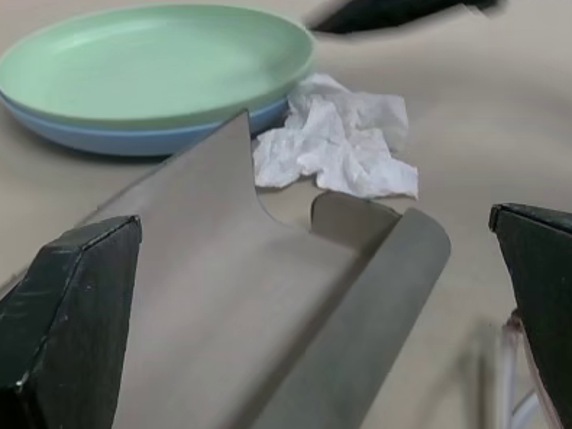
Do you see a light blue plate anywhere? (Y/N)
Y
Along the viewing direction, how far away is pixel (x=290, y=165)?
around 10.9 in
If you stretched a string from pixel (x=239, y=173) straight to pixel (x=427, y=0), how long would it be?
around 4.4 in
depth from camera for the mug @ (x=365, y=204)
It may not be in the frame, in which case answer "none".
none
